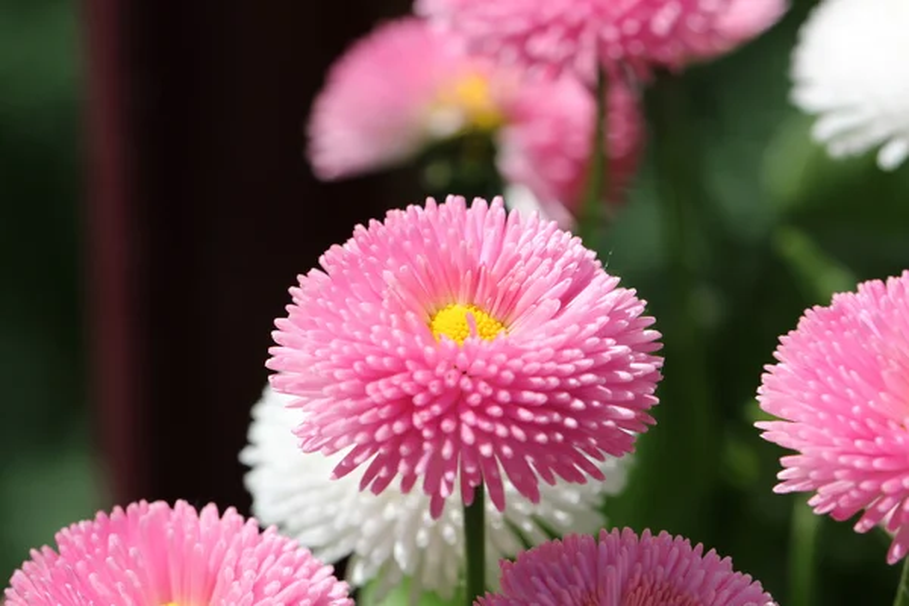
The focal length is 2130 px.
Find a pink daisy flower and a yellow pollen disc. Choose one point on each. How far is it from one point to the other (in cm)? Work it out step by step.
Pink daisy flower: pixel (465, 355), depth ~ 23.9 cm
Yellow pollen disc: pixel (461, 324), depth ~ 24.8 cm
Difference across the image ~ 0.3 cm
Depth difference = 24.8 - 23.9 = 0.9 cm
Distance = sqrt(difference across the image**2 + depth difference**2) = sqrt(0.3**2 + 0.9**2) = 0.9 cm
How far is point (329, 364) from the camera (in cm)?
23.8
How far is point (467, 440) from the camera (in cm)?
23.3
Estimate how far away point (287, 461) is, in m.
0.313
